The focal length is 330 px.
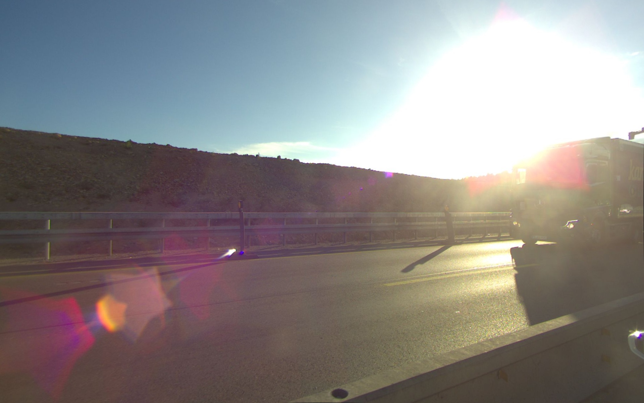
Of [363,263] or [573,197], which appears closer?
[363,263]

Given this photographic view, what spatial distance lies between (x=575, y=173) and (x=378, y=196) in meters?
11.5

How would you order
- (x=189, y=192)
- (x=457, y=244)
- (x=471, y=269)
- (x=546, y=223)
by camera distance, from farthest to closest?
(x=189, y=192) > (x=546, y=223) > (x=457, y=244) > (x=471, y=269)

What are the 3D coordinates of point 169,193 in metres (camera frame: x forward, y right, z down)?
(14.90, -7.00, -0.46)

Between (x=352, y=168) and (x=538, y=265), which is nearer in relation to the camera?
(x=538, y=265)

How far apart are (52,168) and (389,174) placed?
21.4 m

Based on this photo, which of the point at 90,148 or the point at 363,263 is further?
the point at 90,148

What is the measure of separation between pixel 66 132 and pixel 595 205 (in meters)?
24.2

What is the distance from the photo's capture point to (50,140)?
16.1m

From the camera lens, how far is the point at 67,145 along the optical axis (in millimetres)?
15906

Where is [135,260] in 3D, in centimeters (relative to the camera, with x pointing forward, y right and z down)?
(783, -449, 129)

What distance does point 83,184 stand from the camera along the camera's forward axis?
14.2m

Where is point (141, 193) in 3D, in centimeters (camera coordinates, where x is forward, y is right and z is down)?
(1492, -827, -45)

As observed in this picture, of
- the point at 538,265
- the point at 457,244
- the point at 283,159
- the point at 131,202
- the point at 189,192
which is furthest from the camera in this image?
the point at 283,159

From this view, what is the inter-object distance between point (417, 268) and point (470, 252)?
3503 mm

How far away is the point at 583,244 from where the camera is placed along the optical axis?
12.0 metres

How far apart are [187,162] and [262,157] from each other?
539 cm

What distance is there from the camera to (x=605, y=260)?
8.92 meters

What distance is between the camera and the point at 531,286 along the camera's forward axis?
5947 mm

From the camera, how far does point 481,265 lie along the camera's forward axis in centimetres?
815

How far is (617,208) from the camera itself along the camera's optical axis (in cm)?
1273

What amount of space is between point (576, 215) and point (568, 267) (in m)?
5.21

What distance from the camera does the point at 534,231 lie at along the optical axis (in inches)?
505
